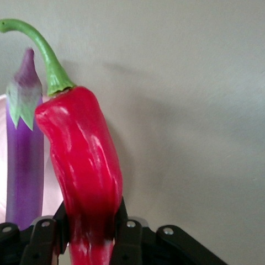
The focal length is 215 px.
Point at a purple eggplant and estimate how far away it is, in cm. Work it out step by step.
Position in the image: (26, 165)
Opposite edges: (7, 138), (43, 139)
Apparent span = sqrt((43 - 7)^2 + (139 - 138)^2) = 36 px
True span ≈ 3.4 cm
Depth = focal length * true span / apparent span = 215 * 3.4 / 36 = 20.3 cm
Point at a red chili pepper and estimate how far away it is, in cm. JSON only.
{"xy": [86, 160], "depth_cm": 11.7}
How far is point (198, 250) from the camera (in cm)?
9.5
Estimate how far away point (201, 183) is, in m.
0.254
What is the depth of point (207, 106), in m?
0.233
